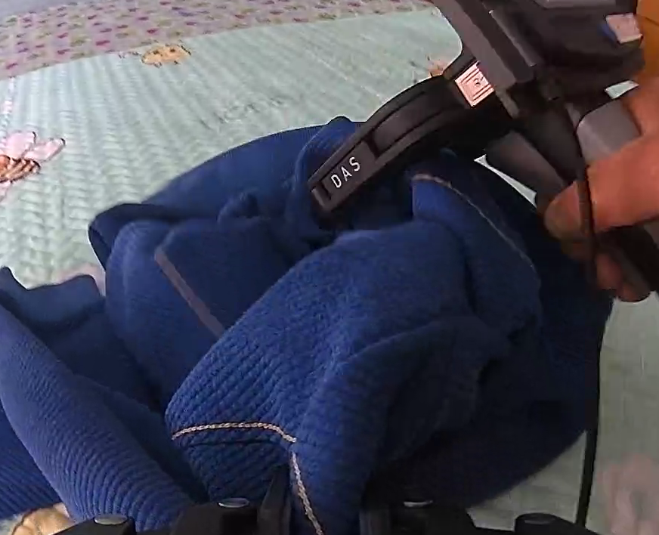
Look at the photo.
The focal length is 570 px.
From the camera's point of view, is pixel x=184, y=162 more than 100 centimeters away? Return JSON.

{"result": false}

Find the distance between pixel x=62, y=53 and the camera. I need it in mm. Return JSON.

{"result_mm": 865}

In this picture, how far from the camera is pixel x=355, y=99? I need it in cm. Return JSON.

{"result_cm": 58.1}

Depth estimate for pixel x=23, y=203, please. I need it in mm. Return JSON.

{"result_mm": 420}

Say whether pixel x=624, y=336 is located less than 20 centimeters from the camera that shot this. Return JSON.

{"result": false}

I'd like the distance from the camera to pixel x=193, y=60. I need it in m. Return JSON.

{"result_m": 0.732}

